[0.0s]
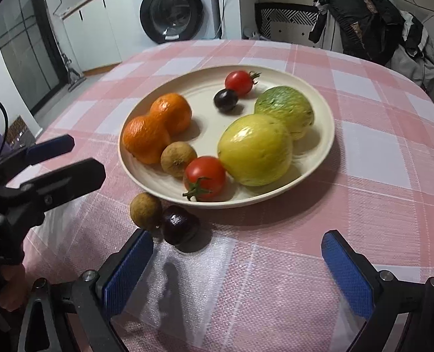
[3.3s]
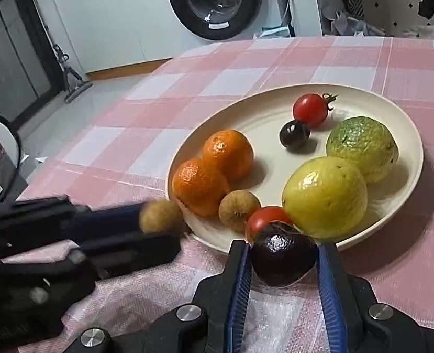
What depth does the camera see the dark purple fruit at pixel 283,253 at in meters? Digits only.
0.116
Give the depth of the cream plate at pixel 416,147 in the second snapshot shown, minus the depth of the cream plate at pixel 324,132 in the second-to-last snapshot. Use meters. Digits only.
0.041
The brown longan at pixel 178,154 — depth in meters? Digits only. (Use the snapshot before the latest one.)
0.160
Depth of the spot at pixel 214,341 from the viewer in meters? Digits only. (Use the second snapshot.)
0.070
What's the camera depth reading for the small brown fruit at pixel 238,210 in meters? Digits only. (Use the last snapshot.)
0.223
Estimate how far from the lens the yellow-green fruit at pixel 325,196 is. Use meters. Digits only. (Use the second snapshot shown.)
0.179
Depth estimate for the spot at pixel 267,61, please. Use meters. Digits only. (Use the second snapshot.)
0.456
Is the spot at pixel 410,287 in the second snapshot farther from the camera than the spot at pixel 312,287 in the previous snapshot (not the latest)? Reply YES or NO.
YES
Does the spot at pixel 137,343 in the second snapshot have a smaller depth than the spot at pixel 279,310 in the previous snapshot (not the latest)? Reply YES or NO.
YES
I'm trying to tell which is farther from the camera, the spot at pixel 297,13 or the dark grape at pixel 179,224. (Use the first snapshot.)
spot at pixel 297,13
